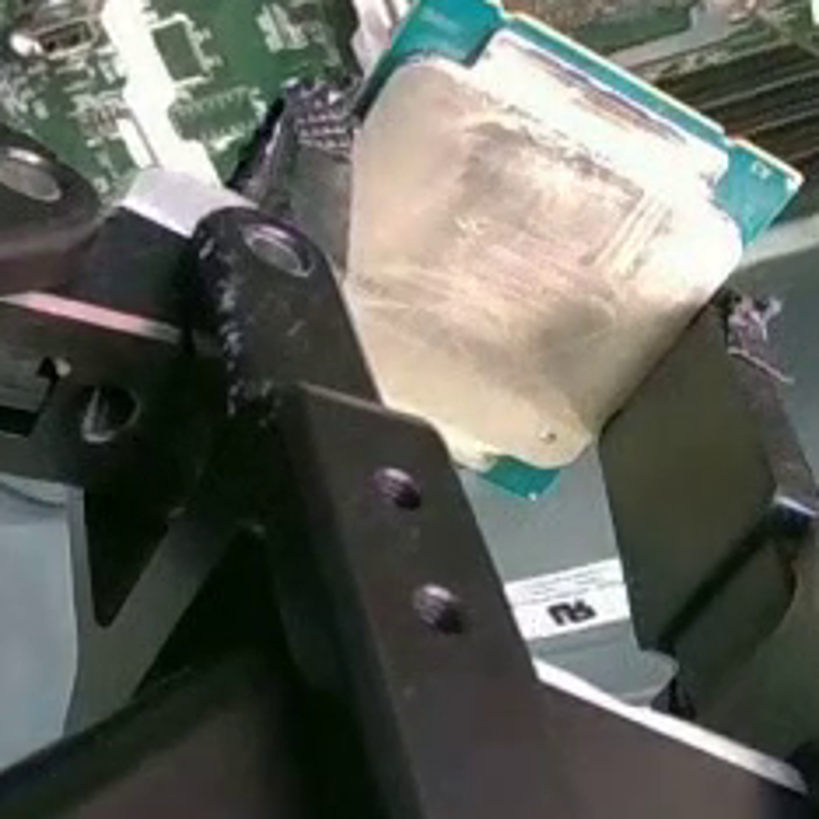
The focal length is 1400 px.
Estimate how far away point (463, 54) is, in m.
0.14
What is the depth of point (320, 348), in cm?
10.3
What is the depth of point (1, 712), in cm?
29.7
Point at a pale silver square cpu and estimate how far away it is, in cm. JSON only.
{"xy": [544, 236], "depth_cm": 14.5}
